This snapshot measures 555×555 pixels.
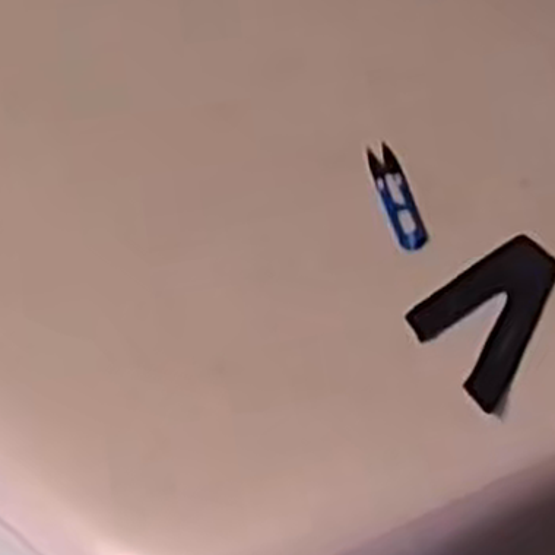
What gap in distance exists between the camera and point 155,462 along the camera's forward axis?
752 millimetres

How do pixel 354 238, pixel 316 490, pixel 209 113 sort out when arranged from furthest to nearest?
pixel 209 113 → pixel 354 238 → pixel 316 490

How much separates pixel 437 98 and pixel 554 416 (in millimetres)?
284

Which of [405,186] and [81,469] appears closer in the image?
[81,469]

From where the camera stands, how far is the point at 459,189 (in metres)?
0.832

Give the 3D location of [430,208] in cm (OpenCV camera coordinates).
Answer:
(10.9, -4.9, 82.3)

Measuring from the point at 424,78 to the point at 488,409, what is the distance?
11.86 inches

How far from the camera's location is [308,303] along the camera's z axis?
0.790 meters

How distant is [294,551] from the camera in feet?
2.309

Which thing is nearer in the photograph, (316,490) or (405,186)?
(316,490)

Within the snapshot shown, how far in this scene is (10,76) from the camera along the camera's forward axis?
3.081 ft

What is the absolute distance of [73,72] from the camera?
0.928m

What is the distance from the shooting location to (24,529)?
74.0 centimetres

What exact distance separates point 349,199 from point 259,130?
112 millimetres

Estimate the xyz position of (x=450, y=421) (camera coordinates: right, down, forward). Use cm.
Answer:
(10.5, 8.6, 71.1)

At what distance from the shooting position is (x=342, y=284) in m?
0.792

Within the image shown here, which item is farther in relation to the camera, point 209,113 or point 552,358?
point 209,113

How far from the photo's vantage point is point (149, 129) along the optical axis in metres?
0.918

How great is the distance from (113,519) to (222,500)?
0.217ft

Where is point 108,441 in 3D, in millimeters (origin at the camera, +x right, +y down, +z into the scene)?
(-105, 102, 768)

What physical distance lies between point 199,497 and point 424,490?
13.8 cm

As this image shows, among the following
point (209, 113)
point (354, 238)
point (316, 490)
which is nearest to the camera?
point (316, 490)

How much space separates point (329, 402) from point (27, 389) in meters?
0.208
